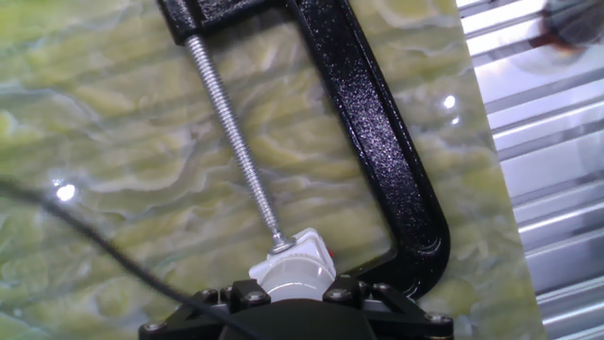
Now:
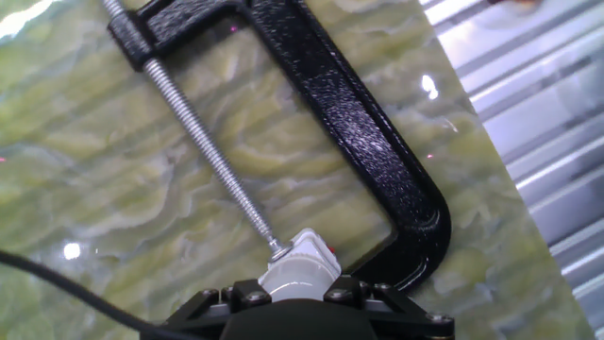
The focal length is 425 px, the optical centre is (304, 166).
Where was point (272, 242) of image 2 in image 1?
[276, 235]
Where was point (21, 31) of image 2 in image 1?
out of view
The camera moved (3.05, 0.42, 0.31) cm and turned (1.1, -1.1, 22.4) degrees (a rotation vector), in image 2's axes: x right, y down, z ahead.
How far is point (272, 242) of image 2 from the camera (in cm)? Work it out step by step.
In image 1: (276, 235)
Lens distortion: small
With the camera's turn undone = (276, 235) rotated by (-1.1, 1.1, -22.4) degrees = (314, 247)
Parallax in x = 314 − 272 = 42 px
Pixels from centre = 314 − 304 = 10 px
Depth = (focal length × move right − pixels from centre × move ahead) / parallax = (425 × 3.05 − 10 × 0.31) / 42 = (1296.25 − 3.1) / 42 = 1293.15 / 42 = 30.8 cm
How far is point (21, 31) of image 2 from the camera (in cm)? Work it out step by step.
In image 1: out of view, so can't triangulate
Estimated depth ≈ 34.1 cm
